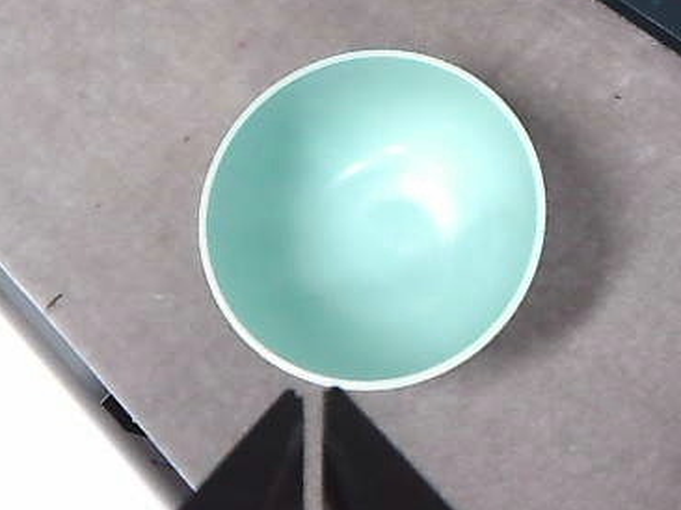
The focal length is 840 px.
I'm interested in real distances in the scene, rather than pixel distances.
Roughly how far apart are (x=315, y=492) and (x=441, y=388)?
0.062 meters

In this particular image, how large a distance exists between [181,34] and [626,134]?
0.199 m

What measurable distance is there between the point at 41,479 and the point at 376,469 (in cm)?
28.7

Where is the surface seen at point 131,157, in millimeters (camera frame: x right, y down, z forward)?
(-94, -44, 371)

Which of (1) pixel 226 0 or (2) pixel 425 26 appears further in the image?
(1) pixel 226 0

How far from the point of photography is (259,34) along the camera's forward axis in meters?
0.371

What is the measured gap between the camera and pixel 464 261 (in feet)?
1.032

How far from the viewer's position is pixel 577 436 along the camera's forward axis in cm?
30.7

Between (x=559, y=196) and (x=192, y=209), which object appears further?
(x=192, y=209)

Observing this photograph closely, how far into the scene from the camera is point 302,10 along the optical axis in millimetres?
369

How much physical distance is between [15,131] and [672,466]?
310 millimetres

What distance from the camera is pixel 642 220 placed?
31.8cm

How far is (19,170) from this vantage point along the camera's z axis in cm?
38.3

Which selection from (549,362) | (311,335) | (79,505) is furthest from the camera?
(79,505)

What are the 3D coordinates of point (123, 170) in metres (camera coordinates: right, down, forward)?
(-0.097, -0.038, 0.371)

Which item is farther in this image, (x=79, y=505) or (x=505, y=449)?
(x=79, y=505)

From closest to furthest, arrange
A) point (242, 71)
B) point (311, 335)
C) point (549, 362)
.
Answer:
point (311, 335) → point (549, 362) → point (242, 71)

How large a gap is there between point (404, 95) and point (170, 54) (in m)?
0.126

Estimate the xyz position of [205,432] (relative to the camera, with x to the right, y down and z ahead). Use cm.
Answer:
(-5.4, 7.1, 33.7)

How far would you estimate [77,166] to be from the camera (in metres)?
0.376

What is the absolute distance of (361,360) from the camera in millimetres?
287

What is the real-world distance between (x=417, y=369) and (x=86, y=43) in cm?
23.6

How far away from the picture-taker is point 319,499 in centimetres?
32.2
